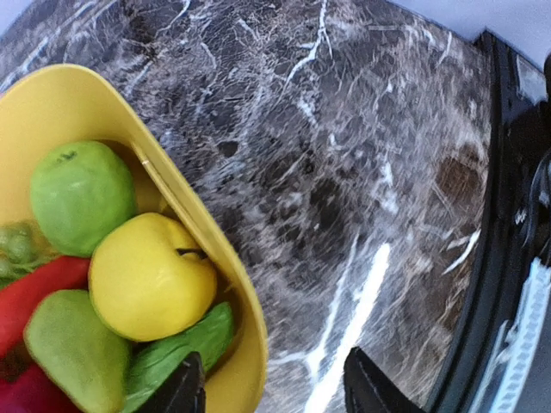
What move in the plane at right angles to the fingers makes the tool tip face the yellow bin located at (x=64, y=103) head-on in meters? Left by 0.127 m, up by 0.087 m
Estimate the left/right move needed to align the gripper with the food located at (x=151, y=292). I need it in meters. Left by 0.062 m
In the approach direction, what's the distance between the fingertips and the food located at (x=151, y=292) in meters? 0.047 m
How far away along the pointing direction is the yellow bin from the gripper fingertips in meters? 0.093 m
